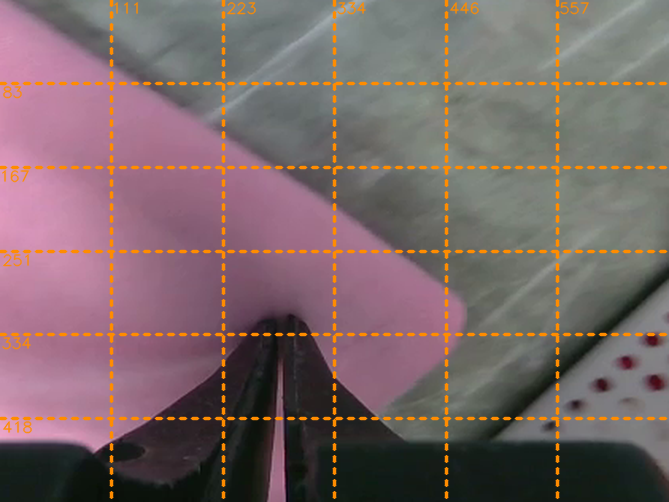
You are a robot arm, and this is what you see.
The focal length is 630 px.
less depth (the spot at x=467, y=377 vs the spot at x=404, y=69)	spot at x=404, y=69
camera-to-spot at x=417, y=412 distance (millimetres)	206
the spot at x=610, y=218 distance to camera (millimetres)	195
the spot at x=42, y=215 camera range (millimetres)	108
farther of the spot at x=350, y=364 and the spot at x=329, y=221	spot at x=350, y=364
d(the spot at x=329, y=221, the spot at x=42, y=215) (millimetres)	60
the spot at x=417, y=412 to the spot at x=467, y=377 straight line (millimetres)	21
